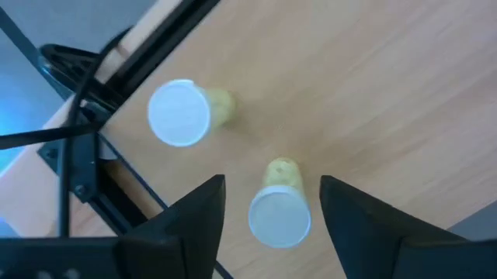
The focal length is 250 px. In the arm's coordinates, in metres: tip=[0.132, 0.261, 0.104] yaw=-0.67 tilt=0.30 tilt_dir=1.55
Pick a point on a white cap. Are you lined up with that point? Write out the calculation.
White cap: pixel (280, 222)
Spot straight below the gripper: (274, 185)
Error right in the picture ≈ 0.004 m
Error up in the picture ≈ -0.013 m
Picture right, in the arm's axes = (cos(yaw), sin(yaw)) = (cos(-0.67), sin(-0.67)) = (0.784, -0.621)
Picture up, in the arm's axes = (-sin(yaw), cos(yaw)) = (0.621, 0.784)
Move = error right × picture right + error up × picture up = 0.004 × (0.784, -0.621) + (-0.013) × (0.621, 0.784) = (-0.005, -0.013) m
Target = tip + move = (0.132, 0.261) + (-0.005, -0.013) = (0.127, 0.248) m
Length of the move = √((-0.005)² + (-0.013)²) = 0.014 m
Lined up (within 0.02 m)? 0.014 < 0.02, so yes
